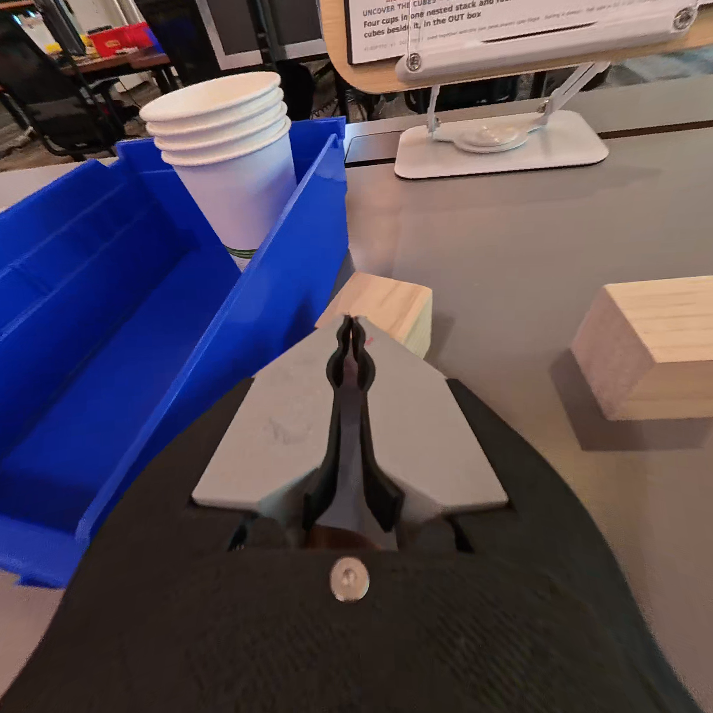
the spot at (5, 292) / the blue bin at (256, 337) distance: 21 cm
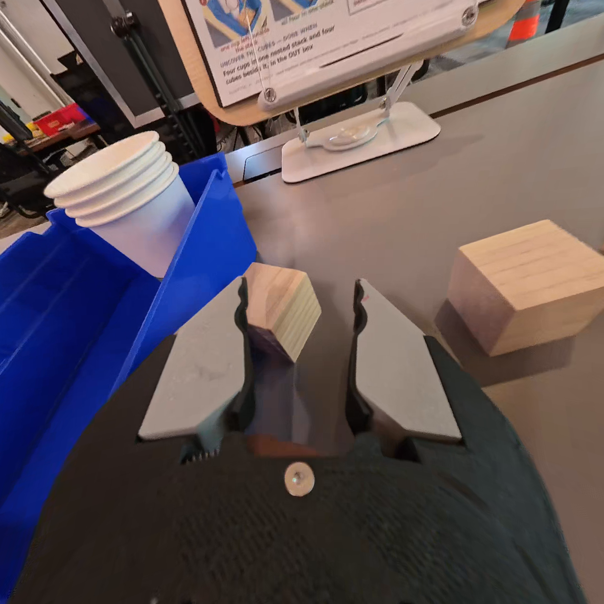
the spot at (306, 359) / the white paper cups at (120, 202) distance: 17 cm
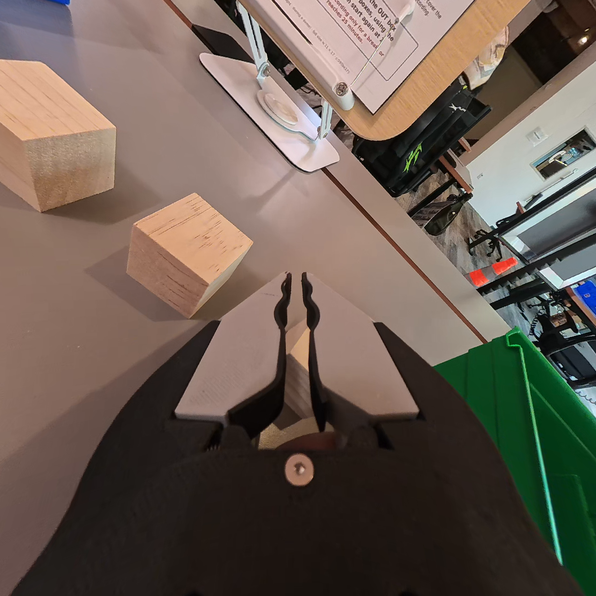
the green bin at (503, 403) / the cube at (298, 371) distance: 17 cm
